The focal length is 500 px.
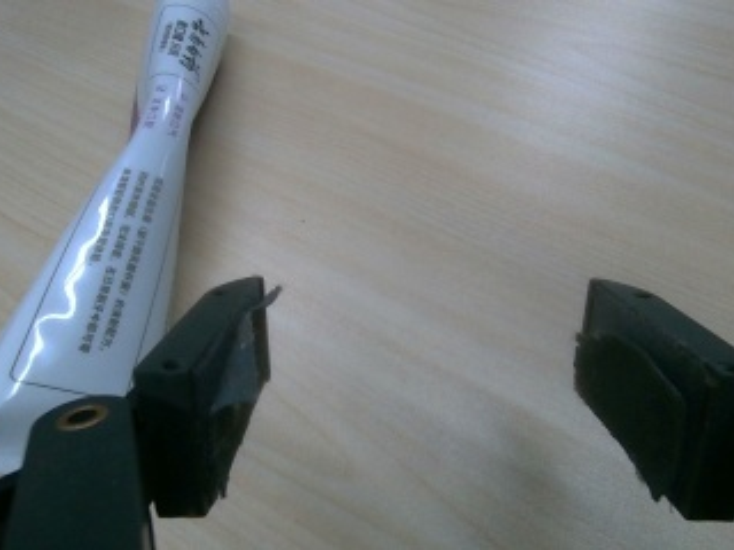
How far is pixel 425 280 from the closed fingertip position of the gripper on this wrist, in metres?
0.04

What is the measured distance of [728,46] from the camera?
0.667 feet

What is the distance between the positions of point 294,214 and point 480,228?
0.06 metres

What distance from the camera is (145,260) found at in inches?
5.32

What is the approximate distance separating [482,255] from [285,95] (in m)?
0.11

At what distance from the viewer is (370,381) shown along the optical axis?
14.0 cm

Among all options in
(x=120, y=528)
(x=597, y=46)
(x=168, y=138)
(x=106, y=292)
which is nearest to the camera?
(x=120, y=528)

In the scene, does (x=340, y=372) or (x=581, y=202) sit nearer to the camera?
(x=340, y=372)

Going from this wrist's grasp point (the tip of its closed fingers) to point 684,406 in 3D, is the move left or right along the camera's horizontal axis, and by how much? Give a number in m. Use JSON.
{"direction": "right", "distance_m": 0.032}

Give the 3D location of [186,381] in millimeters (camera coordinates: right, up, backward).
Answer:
(-23, -14, -65)

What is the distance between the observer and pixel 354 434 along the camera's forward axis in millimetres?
133

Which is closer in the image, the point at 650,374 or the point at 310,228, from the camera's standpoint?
the point at 650,374

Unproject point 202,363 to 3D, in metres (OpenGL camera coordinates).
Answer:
(-0.022, -0.012, -0.068)

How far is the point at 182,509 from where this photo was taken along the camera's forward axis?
70 millimetres

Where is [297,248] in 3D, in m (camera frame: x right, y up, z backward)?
(-0.023, 0.009, -0.165)

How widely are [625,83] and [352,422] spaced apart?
0.557ft

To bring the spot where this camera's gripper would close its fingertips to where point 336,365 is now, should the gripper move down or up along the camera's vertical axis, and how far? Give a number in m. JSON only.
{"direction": "down", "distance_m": 0.020}

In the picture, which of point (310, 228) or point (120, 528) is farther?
point (310, 228)

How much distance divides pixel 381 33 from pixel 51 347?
0.599ft

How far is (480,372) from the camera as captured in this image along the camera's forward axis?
0.14 m

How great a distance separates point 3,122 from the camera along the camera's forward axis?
0.21 metres

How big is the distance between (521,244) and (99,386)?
0.414 ft

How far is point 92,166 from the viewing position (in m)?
0.19

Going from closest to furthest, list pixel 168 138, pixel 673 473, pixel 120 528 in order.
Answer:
pixel 120 528
pixel 673 473
pixel 168 138

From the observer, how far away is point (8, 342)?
0.12m

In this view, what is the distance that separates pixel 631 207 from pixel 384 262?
8.6 cm

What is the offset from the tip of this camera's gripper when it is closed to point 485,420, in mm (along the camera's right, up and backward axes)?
(20, -33, -21)
